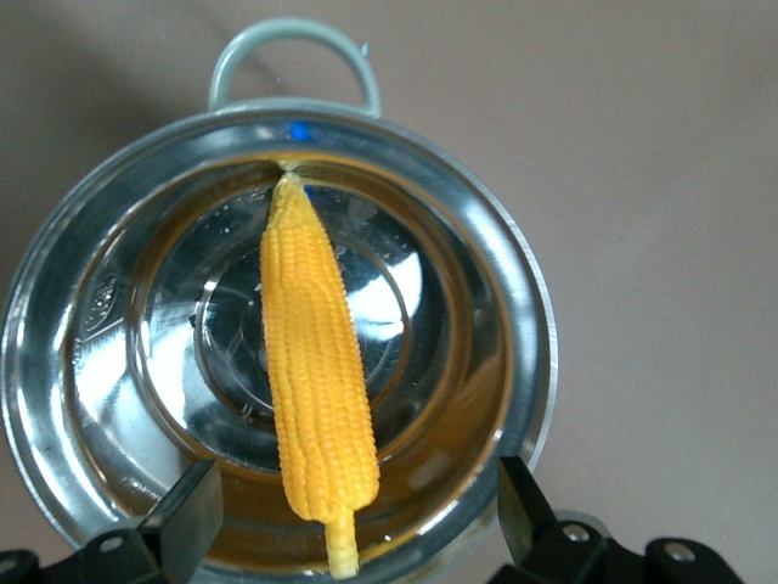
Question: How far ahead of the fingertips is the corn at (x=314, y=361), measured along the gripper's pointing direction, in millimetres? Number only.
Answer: 66

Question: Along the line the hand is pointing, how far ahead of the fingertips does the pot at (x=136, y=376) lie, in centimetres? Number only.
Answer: 10.6

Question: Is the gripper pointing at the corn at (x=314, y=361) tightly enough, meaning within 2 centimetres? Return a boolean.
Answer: false

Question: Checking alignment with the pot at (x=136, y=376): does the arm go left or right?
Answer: left

